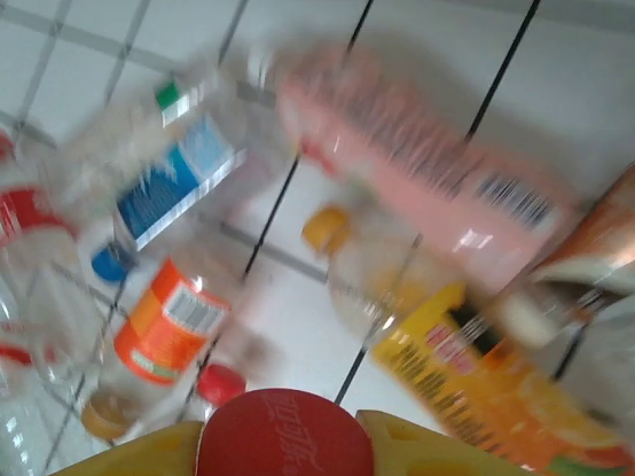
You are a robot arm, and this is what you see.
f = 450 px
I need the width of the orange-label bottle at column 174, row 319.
About 5.0 cm across.
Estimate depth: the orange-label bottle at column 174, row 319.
Approximately 28.3 cm.
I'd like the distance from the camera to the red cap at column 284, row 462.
It's roughly 7.2 cm from the lens.
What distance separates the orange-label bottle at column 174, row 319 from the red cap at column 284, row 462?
Looks like 22.0 cm.
